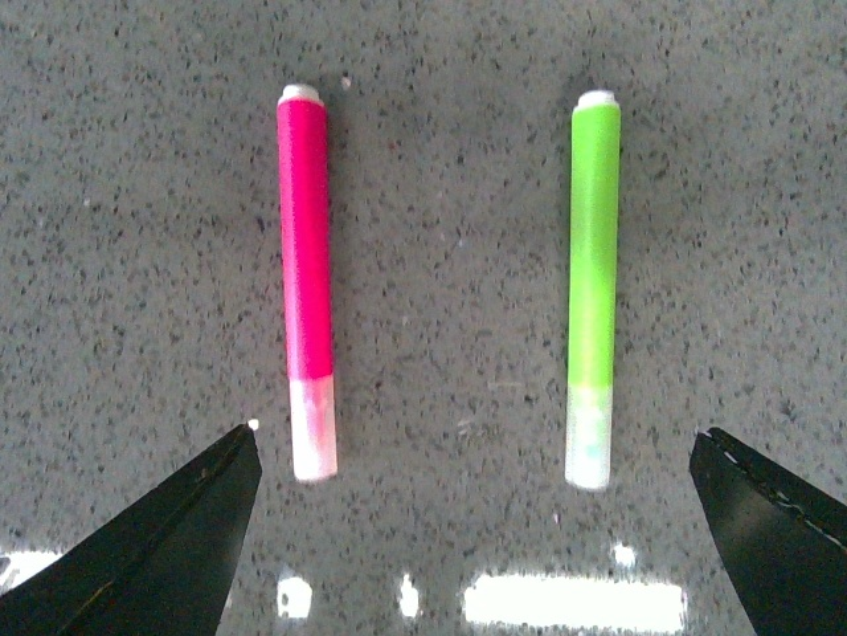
Question: Check the distance from my fingertips to the lime green marker seen at 596,129. (Unit: cm) Reply in plain English.
Answer: 11.7 centimeters.

Question: Estimate the camera's range to the pink pen seen at 301,113. (Unit: cm) Reply in plain English.
Answer: Somewhere near 16.9 centimeters.

Question: on the wrist cam picture how far up or down is the pink pen seen at 301,113 from where the fingers aim
(Unit: cm) Reply in plain English.
Answer: About 4.4 centimeters up.

Question: What direction, left or right, puts the gripper in line with the pink pen seen at 301,113? Reply in plain English.
Answer: Left for the pink pen seen at 301,113.

